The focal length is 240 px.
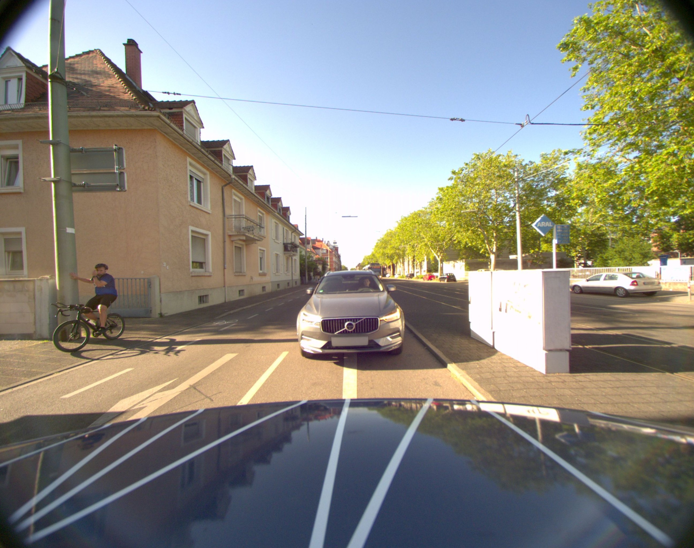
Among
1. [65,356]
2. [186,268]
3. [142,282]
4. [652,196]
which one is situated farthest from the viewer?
[652,196]

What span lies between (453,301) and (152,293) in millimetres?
12996

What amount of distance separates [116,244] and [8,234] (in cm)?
408

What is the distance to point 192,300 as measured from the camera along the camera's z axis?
11076mm

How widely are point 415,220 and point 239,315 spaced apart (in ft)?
141

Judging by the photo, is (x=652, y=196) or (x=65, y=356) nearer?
(x=65, y=356)

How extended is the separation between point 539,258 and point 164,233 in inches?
1952

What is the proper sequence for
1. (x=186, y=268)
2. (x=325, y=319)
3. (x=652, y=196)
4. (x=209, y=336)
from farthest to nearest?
(x=652, y=196) → (x=186, y=268) → (x=209, y=336) → (x=325, y=319)

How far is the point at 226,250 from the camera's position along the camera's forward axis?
47.1 feet

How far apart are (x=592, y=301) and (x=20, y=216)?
993 inches

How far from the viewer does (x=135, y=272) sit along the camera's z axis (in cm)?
926

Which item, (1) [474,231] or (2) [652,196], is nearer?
(2) [652,196]

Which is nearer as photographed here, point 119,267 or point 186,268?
point 119,267

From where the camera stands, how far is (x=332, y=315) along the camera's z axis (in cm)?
414

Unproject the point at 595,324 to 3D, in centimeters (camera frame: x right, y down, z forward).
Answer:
(666, 130, 658)

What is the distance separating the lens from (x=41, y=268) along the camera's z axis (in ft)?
30.4

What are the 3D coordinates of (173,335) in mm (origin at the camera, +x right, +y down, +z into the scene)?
(-5300, 1781, 7406)

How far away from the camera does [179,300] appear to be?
1026cm

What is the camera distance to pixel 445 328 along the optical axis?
21.8ft

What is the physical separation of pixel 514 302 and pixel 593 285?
1728cm

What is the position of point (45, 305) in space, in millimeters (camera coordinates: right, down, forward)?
(-7197, 692, 5796)

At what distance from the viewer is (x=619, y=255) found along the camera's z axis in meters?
21.5

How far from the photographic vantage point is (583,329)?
6256 millimetres
